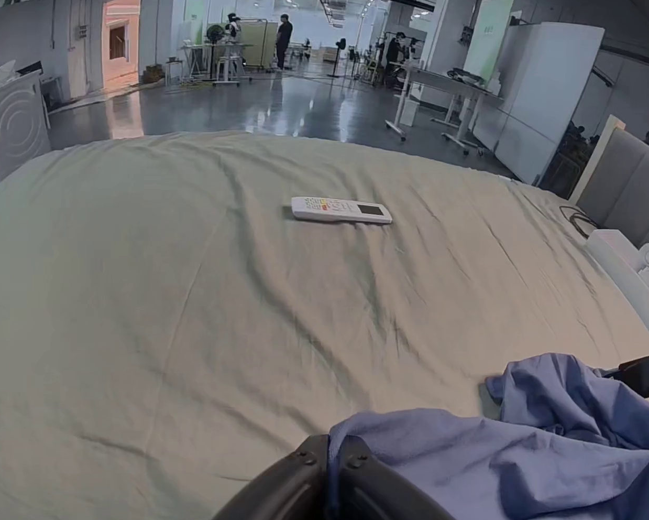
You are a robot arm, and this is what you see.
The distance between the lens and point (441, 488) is 15.9cm.
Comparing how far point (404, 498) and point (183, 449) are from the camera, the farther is point (183, 449).
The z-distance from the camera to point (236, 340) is 26.3cm.
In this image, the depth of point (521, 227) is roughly 55.7cm.
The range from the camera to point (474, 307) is 34.1cm.
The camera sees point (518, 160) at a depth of 257.0cm.
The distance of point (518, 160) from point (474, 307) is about 307.8cm.
